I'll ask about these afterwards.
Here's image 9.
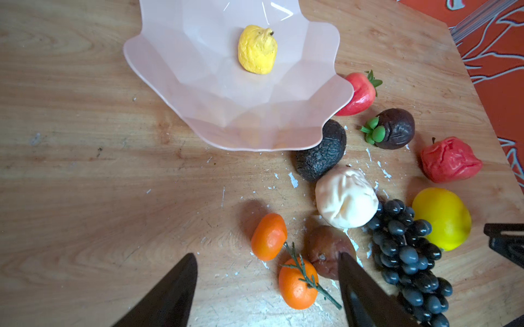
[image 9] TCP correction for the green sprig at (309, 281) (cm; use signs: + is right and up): 4.2, -8.9
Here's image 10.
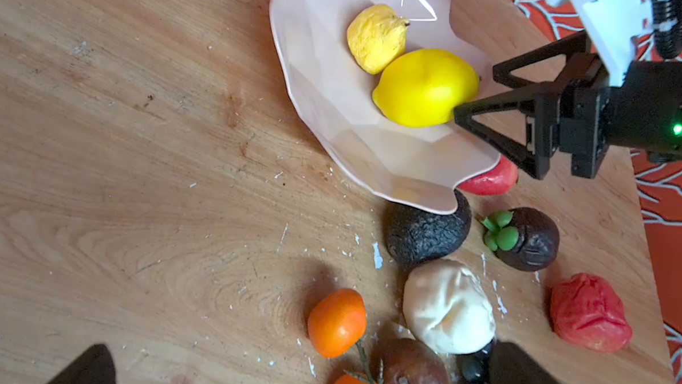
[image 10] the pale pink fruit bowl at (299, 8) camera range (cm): 31.7
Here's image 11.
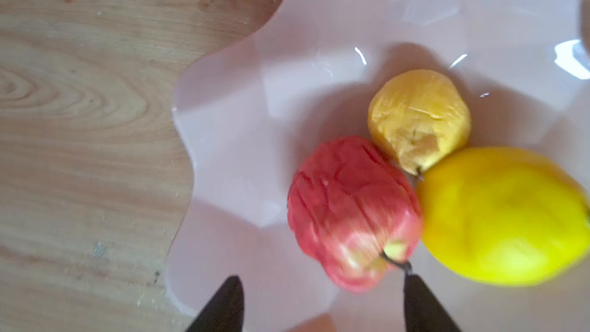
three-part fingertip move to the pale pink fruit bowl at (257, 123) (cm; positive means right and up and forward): -3.7, 0.6, 9.8
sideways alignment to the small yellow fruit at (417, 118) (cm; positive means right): 5.2
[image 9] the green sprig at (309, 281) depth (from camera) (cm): 17.5
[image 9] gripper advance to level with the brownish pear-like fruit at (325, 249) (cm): 6.6
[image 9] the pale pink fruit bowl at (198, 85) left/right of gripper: left
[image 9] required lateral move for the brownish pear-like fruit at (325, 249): right
